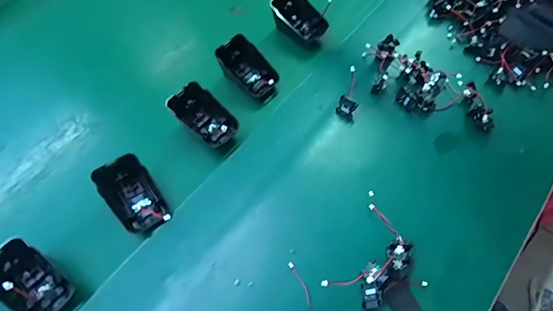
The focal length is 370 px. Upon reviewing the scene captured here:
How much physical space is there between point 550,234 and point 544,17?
1005 millimetres

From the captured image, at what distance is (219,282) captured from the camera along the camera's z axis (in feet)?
1.115

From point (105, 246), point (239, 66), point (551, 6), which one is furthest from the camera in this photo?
point (239, 66)

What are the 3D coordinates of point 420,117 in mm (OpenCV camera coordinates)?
(172, -45, 423)

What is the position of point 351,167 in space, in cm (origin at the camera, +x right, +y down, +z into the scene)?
(8.2, 1.3, 38.5)

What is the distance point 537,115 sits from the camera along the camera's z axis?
15.68 inches

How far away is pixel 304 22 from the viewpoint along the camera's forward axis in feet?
1.570

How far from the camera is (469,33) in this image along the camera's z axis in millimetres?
455

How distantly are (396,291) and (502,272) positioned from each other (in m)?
0.111

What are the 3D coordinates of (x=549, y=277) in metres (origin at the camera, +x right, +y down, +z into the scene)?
(0.807, 0.357, 0.961)

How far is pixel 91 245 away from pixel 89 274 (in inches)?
1.10

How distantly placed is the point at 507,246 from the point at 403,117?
0.590ft

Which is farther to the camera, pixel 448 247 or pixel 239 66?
pixel 239 66

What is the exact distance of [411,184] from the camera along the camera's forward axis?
1.233 ft

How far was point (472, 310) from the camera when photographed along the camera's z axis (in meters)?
0.309

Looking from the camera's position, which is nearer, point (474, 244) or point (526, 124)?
point (474, 244)

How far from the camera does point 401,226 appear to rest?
1.135 ft

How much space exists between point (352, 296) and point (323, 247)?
5.3cm

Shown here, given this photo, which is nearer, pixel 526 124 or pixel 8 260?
pixel 8 260

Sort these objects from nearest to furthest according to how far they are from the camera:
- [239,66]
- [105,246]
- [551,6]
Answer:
[551,6] < [105,246] < [239,66]

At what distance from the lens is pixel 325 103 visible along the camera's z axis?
0.430 metres

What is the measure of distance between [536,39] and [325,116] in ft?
0.730

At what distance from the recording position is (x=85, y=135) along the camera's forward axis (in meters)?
0.436
